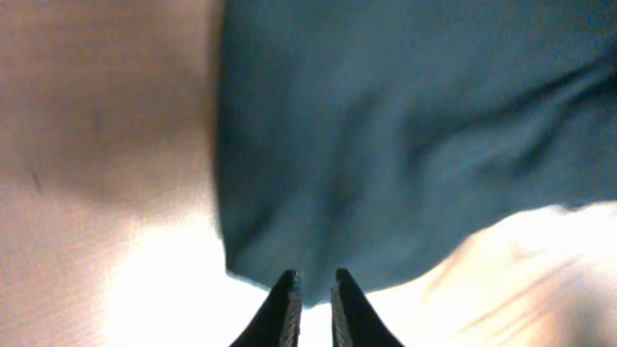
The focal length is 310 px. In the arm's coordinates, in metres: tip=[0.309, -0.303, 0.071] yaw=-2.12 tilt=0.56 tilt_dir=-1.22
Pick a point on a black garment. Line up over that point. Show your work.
Black garment: pixel (418, 120)
Going straight down, the gripper lands at: (255, 231)
Error right in the image ≈ 0.104 m
Error up in the image ≈ 0.066 m
Image right, in the arm's axes = (cos(yaw), sin(yaw)) = (cos(-2.12), sin(-2.12)) = (-0.522, -0.853)
Image up, in the arm's axes = (-sin(yaw), cos(yaw)) = (0.853, -0.522)
Move = error right × image right + error up × image up = 0.104 × (-0.522, -0.853) + 0.066 × (0.853, -0.522) = (0.002, -0.123) m
Goal = tip + move = (0.309, -0.303) + (0.002, -0.123) = (0.311, -0.426) m
Distance to move = √(0.002² + (-0.123)²) = 0.123 m
Lined up before moving (within 0.02 m)? 0.123 ≥ 0.02, so no
